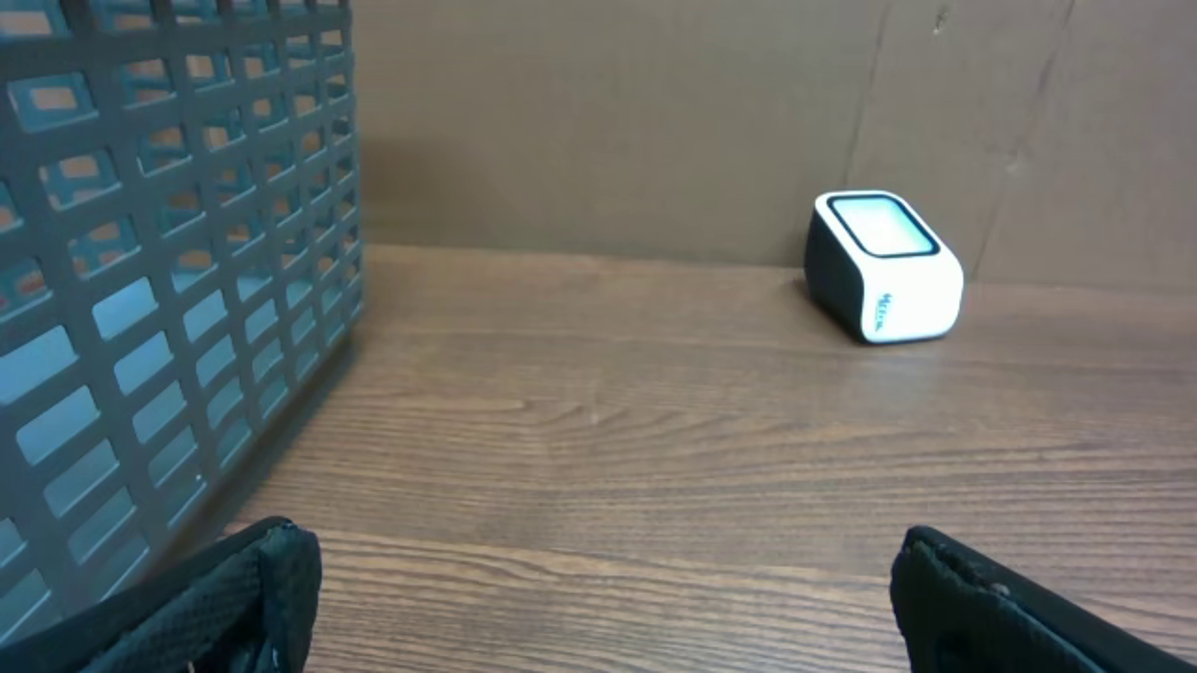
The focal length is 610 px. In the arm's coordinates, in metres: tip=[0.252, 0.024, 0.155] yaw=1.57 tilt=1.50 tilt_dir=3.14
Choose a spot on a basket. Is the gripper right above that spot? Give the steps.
Basket: at (180, 242)
Spot straight below the gripper: below the image
Error right in the image ≈ -0.160 m
Error up in the image ≈ 0.153 m
Image right, in the arm's axes = (cos(yaw), sin(yaw)) = (cos(1.57), sin(1.57)) = (0.001, 1.000)
Image up, in the arm's axes = (-sin(yaw), cos(yaw)) = (-1.000, 0.001)
Move = error right · image right + error up · image up = -0.160 · (0.001, 1.000) + 0.153 · (-1.000, 0.001) = (-0.153, -0.160) m
Goal = tip + move = (0.252, 0.024) + (-0.153, -0.160) = (0.099, -0.136) m
Distance to move = √((-0.153)² + (-0.160)²) = 0.221 m
Lined up (within 0.02 m)? 0.221 ≥ 0.02, so no
